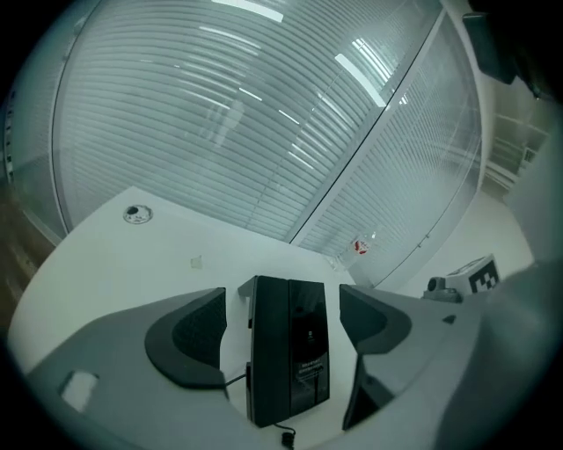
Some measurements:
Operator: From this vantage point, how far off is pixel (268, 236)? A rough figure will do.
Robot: 47 centimetres
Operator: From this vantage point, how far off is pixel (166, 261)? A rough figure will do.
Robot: 20 centimetres
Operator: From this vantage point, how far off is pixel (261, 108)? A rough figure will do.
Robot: 25 centimetres
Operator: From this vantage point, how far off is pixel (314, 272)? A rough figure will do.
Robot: 44 centimetres
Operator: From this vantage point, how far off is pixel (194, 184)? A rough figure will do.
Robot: 32 centimetres
